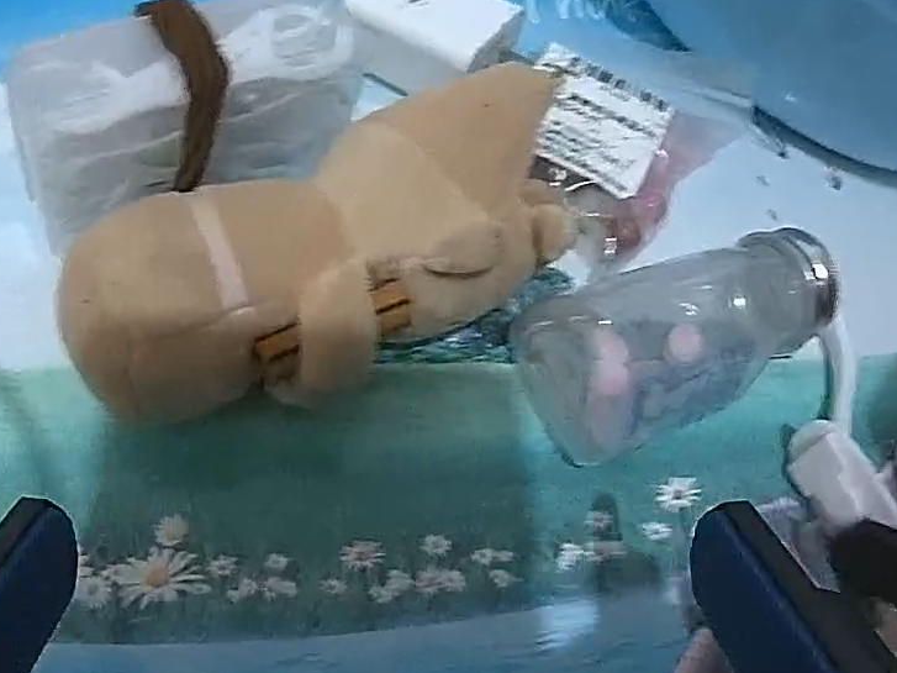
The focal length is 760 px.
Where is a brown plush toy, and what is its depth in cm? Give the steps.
Pixel: (421, 209)
Opposite edges: (297, 180), (369, 368)
Apparent size = √((369 - 297)² + (368 - 180)²) = 201 px
Real size ≈ 3.9 cm
Distance = focal length · real size / apparent size = 760 · 3.9 / 201 = 14.7 cm
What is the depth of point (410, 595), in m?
0.146
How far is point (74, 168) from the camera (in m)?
0.147
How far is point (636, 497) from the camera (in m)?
0.163
